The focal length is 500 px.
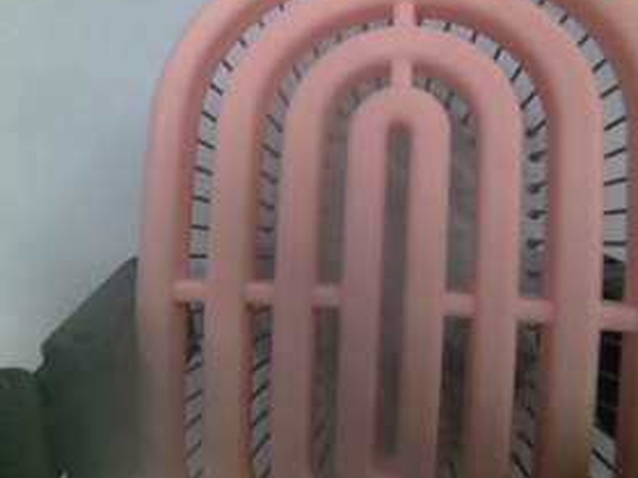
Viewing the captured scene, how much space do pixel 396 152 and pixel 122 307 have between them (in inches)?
1.78

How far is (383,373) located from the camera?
64mm

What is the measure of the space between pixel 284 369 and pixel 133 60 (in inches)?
3.14

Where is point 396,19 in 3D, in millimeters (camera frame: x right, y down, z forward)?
(11, -30, 69)

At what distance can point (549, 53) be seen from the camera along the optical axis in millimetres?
65

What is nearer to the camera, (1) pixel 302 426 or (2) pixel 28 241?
(1) pixel 302 426

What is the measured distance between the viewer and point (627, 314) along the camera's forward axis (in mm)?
60

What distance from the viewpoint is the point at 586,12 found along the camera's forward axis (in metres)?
0.065

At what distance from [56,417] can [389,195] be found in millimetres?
53

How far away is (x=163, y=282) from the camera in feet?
0.226

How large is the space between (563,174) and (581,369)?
0.024 meters

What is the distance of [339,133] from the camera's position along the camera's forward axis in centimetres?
7.1

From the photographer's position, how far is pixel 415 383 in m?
0.063

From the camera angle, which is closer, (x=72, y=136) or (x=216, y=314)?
(x=216, y=314)

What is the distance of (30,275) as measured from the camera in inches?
4.26

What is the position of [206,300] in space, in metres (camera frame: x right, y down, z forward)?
(-0.015, 0.008, 0.066)

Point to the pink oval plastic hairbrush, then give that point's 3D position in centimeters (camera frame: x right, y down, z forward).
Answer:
(417,252), at (1.3, 0.2, 6.4)
